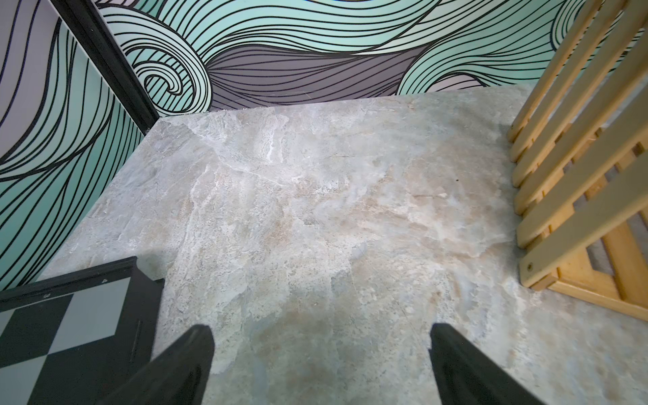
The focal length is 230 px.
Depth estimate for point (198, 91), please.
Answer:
38.4 cm
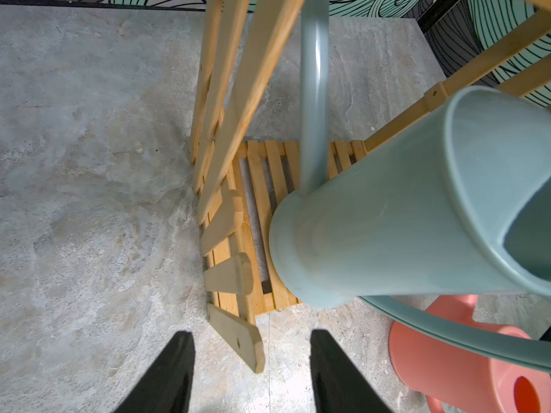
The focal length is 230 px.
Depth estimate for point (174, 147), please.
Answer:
29.1 cm
